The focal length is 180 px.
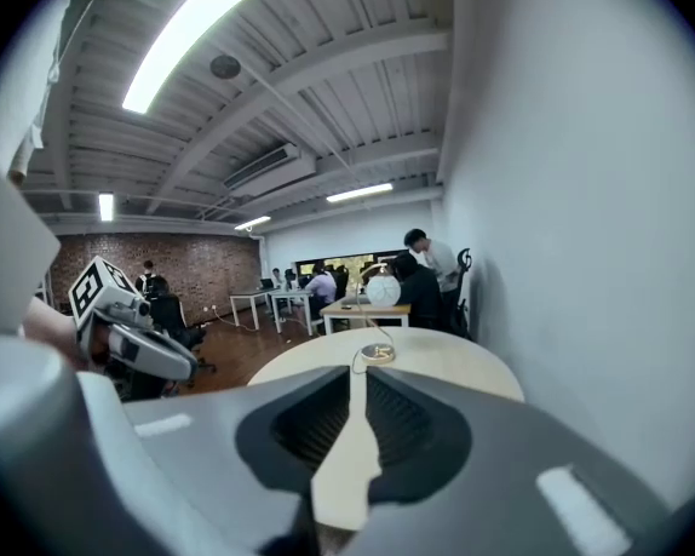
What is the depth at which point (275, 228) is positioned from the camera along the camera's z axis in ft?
16.017

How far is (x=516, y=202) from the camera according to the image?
78.7cm

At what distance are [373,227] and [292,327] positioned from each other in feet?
9.499

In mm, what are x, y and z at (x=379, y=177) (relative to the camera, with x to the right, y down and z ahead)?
(680, -2182, 3633)

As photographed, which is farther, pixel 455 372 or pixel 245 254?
pixel 245 254

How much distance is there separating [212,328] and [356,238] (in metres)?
4.008

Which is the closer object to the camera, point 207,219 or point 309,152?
point 309,152

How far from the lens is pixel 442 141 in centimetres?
187.3

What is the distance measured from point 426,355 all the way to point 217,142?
99.84 inches

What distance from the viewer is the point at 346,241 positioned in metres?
4.553

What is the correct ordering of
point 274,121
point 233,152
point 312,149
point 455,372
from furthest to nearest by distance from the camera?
1. point 312,149
2. point 233,152
3. point 274,121
4. point 455,372

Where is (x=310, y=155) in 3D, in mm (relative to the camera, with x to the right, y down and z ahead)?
(-588, -1899, 2519)

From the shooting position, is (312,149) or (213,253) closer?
(312,149)

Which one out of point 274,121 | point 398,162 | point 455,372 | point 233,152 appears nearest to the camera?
point 455,372

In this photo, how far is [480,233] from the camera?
1.493 metres

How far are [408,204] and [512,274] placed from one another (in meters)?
3.422

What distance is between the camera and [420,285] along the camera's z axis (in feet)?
4.984

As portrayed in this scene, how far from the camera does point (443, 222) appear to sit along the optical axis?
130.04 inches

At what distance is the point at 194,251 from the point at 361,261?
420.2 cm

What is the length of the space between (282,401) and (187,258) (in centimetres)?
522.4

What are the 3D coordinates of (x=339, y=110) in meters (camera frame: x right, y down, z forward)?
(-0.119, -2.053, 1.787)

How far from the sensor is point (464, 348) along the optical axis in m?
0.685

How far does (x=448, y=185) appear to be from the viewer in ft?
8.403
